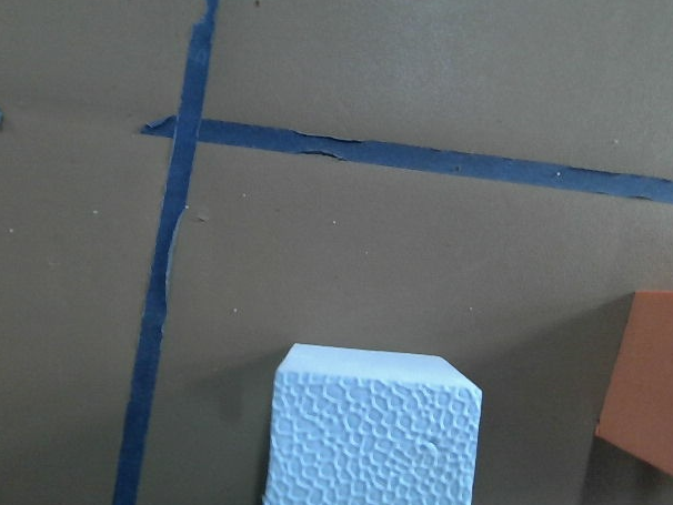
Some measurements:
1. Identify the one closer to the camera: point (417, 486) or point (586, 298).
point (417, 486)
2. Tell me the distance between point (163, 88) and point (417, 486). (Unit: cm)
17.0
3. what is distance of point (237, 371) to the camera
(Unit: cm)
19.9
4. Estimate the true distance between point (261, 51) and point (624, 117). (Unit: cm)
14.7
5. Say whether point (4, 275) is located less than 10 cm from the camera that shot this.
No.
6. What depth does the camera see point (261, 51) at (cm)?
20.4
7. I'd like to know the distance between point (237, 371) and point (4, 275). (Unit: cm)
9.9
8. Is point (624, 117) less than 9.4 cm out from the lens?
No.
